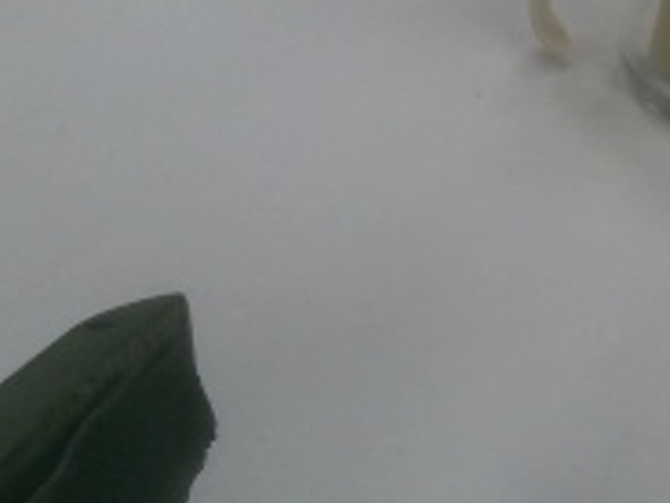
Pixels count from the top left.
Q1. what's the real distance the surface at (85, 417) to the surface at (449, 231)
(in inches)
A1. 6.0

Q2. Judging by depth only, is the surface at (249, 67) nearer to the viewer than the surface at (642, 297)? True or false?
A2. False

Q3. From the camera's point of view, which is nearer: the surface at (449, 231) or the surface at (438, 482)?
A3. surface at (438, 482)

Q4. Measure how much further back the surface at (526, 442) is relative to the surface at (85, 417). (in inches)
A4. 3.6

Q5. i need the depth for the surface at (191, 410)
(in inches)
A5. 3.5

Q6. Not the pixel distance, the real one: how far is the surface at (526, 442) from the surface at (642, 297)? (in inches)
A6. 2.3

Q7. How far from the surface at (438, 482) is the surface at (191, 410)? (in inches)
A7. 3.2

